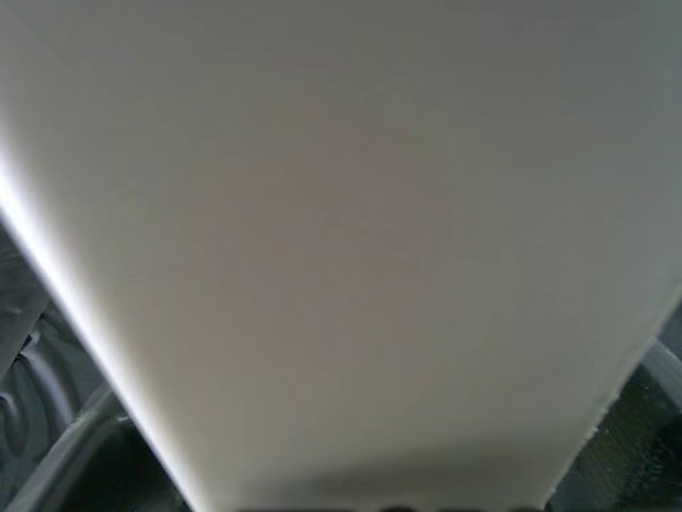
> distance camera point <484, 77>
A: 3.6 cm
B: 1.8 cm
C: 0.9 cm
A
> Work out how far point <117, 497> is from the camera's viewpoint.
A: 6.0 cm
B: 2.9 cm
A
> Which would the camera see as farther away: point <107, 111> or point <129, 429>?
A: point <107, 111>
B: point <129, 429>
B
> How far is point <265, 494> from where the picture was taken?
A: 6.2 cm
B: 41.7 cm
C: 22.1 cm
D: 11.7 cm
A
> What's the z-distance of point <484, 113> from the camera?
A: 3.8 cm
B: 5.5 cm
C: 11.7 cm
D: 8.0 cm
A
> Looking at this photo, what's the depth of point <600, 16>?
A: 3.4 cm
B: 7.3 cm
A
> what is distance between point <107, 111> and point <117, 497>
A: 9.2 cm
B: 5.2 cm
B
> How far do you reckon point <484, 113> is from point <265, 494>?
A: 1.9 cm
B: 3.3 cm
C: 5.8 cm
C
